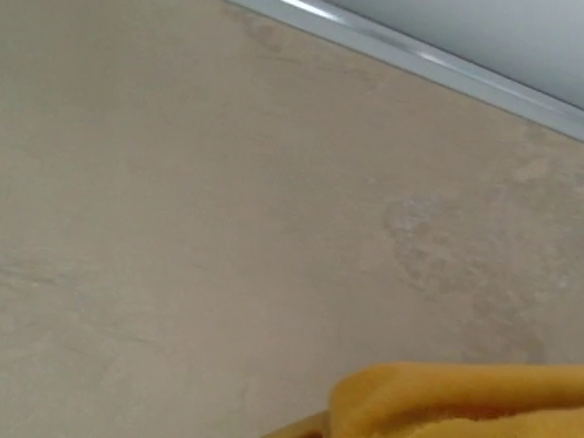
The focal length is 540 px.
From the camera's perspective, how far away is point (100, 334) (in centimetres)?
32.1

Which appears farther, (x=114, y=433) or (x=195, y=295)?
(x=195, y=295)

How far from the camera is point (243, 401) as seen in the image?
330 mm

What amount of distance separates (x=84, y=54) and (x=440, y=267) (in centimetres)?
29.9

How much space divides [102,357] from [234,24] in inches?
10.54

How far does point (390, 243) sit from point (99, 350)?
8.38 inches

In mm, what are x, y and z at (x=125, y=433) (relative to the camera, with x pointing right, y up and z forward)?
(-93, -121, 305)

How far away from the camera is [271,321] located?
13.93 inches

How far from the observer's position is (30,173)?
34.2 centimetres

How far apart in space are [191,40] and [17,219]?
18.0cm

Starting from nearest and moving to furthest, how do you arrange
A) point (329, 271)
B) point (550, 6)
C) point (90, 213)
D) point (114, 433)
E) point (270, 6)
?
point (114, 433)
point (90, 213)
point (329, 271)
point (270, 6)
point (550, 6)

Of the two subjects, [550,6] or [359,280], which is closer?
[359,280]

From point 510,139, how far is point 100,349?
384 millimetres

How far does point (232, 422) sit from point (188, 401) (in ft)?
0.10

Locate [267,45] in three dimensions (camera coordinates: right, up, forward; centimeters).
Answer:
(-1.9, 13.7, 43.4)

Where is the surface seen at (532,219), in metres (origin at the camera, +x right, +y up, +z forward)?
(0.213, 0.000, 0.457)

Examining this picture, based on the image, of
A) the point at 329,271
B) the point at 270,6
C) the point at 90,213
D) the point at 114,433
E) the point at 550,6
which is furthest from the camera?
the point at 550,6

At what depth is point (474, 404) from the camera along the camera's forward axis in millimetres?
77

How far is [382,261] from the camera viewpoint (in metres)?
0.40

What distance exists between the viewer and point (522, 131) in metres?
0.49

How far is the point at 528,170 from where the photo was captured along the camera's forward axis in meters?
0.48

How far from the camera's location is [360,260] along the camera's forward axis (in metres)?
0.39
